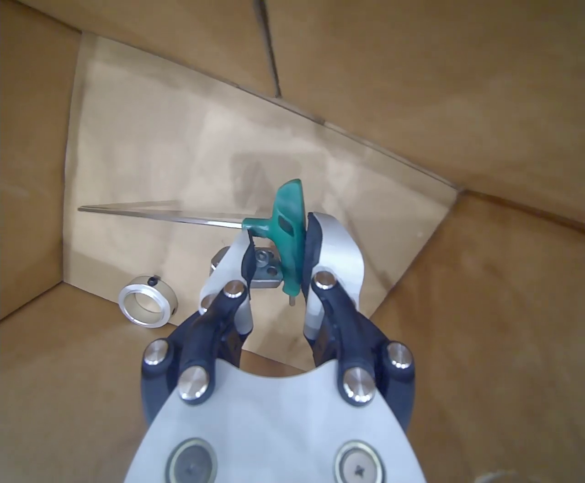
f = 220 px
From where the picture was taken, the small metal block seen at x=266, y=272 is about one hundred twenty-seven millimetres away.
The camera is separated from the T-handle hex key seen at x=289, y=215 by one hundred twelve millimetres.
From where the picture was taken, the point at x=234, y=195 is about one hundred sixty-four millimetres away.
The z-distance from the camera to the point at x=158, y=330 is two hundred millimetres.
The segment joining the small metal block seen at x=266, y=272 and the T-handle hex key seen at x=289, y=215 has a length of thirty-eight millimetres.
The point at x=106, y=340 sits one hundred seventy-three millimetres from the camera.
